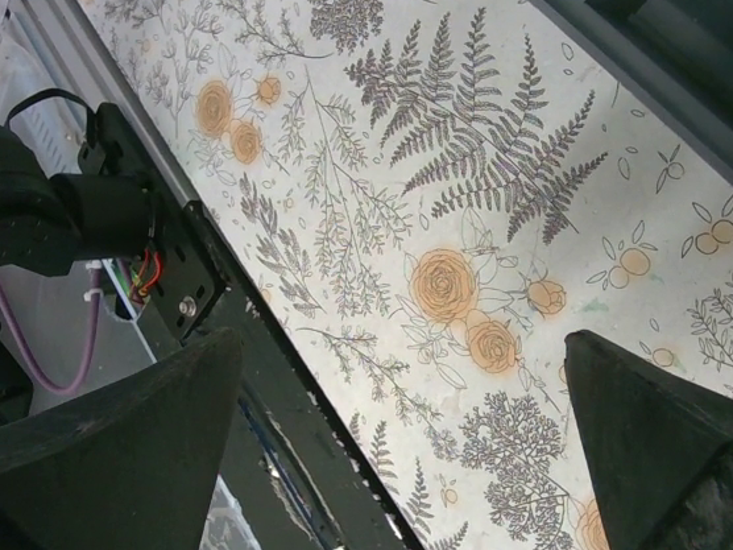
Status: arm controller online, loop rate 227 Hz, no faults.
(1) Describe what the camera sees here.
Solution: A wrist view with two dark gripper fingers over a white surface printed with ferns, sprigs and orange roses, with a black mechanical part and some wires at the left.
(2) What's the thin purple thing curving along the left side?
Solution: It looks like a cable.
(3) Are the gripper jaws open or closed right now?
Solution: They're open, with a wide gap between them.
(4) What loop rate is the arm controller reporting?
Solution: 227 Hz
(5) Which one is more in the foreground, the spot at x=724, y=0 or the mat at x=402, y=358?
Solution: The spot at x=724, y=0
(6) Tell me whether the spot at x=605, y=226 is closer to the camera than the spot at x=651, y=520. Answer yes or no.
Solution: No
(7) I want to know how far the spot at x=633, y=532 is from the camera.
Solution: ~104 mm
